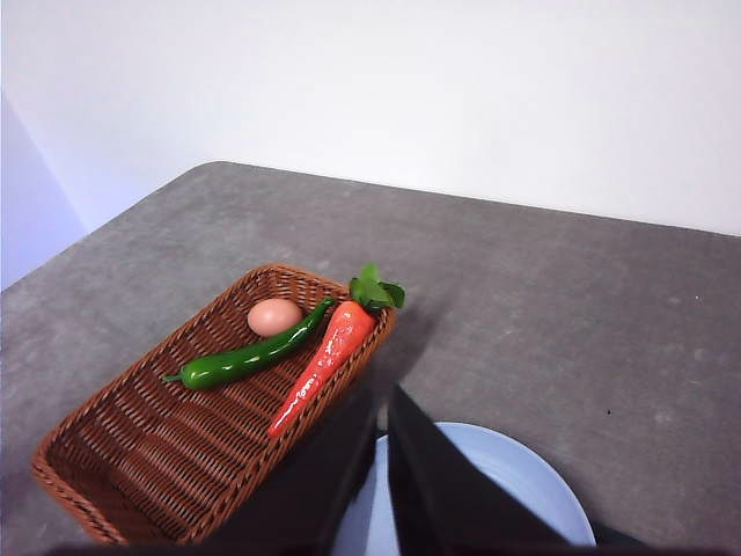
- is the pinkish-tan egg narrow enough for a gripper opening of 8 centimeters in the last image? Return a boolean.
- True
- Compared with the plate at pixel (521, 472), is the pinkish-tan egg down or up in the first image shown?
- Up
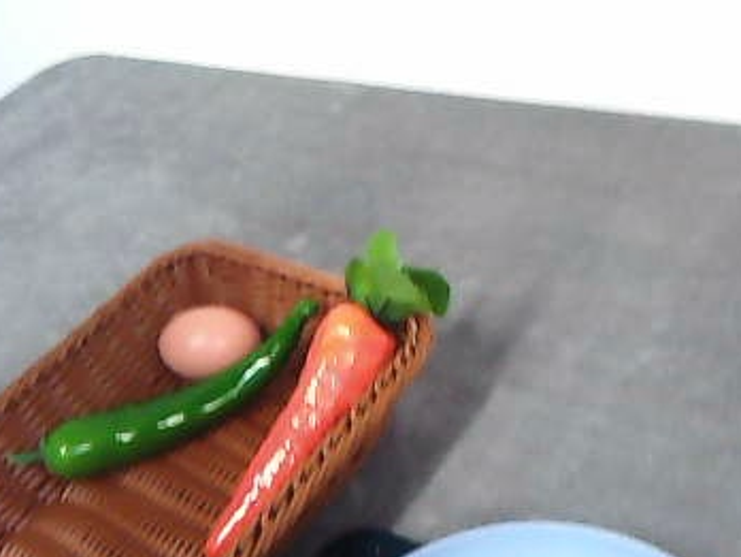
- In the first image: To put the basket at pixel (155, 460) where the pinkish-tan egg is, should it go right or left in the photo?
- Right
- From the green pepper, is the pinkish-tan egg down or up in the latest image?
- Up
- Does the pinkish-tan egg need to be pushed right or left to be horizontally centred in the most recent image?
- Right
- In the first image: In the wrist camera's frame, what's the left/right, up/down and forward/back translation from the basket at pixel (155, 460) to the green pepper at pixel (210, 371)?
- 3.8 centimeters to the right / 7.3 centimeters up / 3.1 centimeters forward
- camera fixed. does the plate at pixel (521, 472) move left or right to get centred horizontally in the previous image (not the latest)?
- Left
